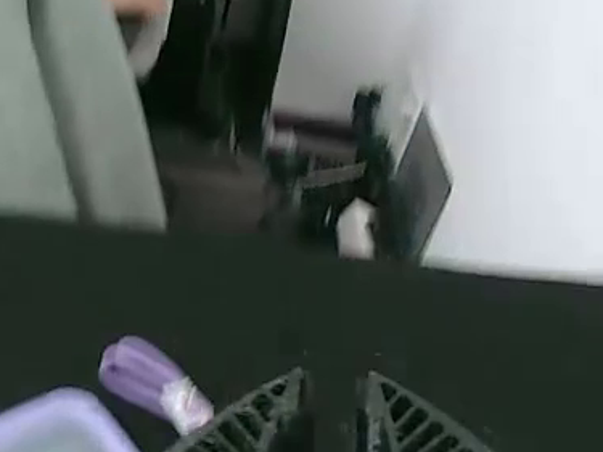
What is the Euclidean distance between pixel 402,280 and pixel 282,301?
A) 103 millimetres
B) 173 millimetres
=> A) 103 millimetres
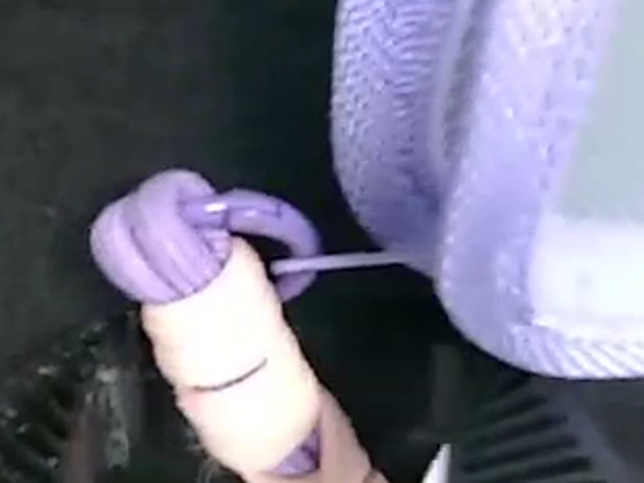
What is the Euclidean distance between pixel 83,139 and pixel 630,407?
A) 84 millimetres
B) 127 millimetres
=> A) 84 millimetres
